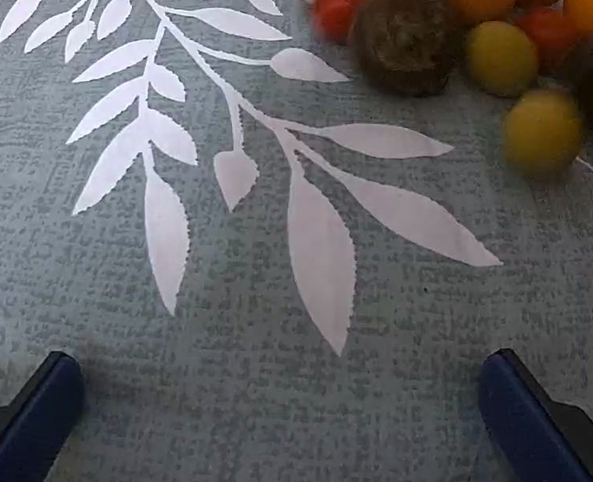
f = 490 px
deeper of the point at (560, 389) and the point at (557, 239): point at (557, 239)
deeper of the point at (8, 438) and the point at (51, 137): point at (51, 137)
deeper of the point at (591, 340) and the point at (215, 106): point at (215, 106)
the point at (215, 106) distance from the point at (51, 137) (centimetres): 6.0
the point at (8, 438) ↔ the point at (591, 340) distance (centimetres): 13.9
